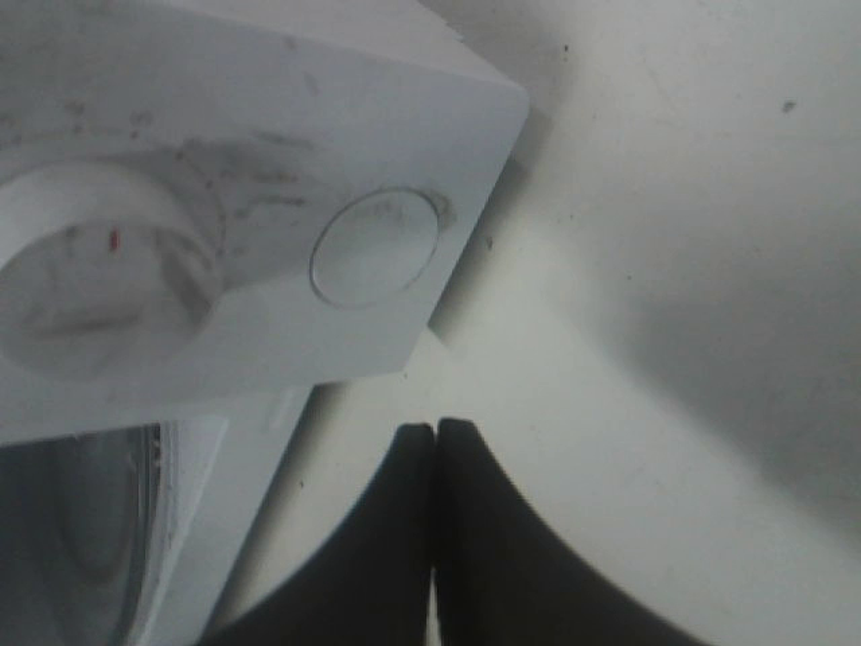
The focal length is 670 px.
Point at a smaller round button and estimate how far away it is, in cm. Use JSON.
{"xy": [374, 245], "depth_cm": 15.8}
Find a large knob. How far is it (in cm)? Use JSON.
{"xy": [81, 283], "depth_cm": 10.5}
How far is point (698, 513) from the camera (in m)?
0.150
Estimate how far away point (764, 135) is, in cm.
13.5
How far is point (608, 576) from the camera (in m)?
0.168
